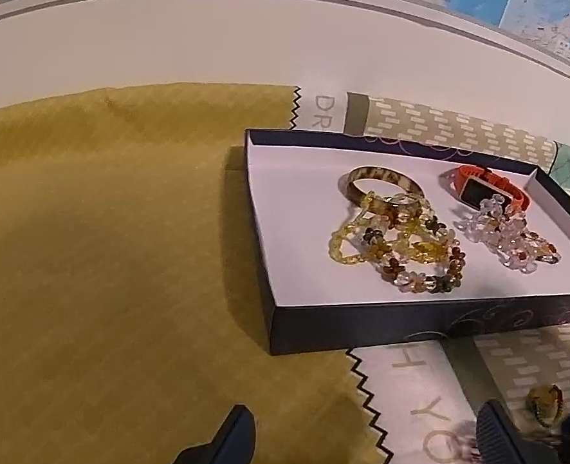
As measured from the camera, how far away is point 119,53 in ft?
1.086

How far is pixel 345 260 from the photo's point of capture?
228mm

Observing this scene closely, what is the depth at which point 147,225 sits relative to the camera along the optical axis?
24.5 cm

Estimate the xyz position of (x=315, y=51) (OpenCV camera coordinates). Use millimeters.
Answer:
(22, -179, 361)

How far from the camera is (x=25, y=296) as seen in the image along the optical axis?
0.611ft

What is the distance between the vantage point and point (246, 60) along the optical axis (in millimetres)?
358

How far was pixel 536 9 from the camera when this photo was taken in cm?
33.4

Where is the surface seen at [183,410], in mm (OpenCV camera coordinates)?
(-44, 70, 146)

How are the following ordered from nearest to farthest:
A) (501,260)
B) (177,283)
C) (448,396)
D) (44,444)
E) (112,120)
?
(44,444) < (448,396) < (177,283) < (501,260) < (112,120)

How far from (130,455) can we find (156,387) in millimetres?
33

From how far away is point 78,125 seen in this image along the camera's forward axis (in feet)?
1.097

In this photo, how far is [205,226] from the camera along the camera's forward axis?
25.0 centimetres

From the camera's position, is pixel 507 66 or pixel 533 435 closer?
pixel 533 435

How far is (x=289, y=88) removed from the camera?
0.365 metres

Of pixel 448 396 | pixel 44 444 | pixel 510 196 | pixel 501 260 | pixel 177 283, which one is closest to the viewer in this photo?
pixel 44 444

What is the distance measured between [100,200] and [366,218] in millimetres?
192

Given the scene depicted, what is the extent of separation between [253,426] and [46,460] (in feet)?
0.307

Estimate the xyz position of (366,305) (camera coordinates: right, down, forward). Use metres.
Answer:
(0.034, 0.031, 0.163)

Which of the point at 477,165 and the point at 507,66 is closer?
the point at 477,165

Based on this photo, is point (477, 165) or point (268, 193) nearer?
point (268, 193)

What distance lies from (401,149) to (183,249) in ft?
0.666

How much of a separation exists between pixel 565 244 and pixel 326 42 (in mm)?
295

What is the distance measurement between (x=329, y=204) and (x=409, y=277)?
0.086 meters
